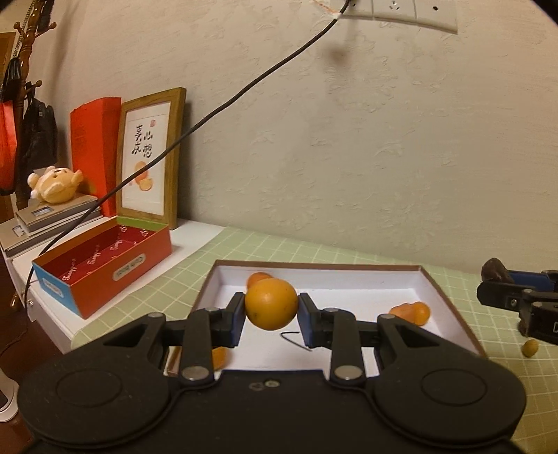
(1) Between point (x=321, y=332) and point (x=190, y=136), how much farther out is the latter? Roughly is fine.
Solution: 49 centimeters.
(2) What is the distance between the camera and point (x=219, y=64)? Roughly is fine.
Solution: 50 centimeters.
(3) What's the additional depth of point (x=218, y=131) compared with point (x=238, y=66)? Roughly is fine.
Solution: 8 centimeters.
(4) Estimate the distance between the camera and point (x=279, y=72). Roughly is fine.
Solution: 47 centimeters.
(5) How far away does point (x=164, y=119) sit from the point where this was shot? Roughly is fine.
Solution: 55 centimeters.
(6) what's the real distance point (x=279, y=72) to point (x=218, y=131)
Roughly is fine.
Solution: 20 centimeters.
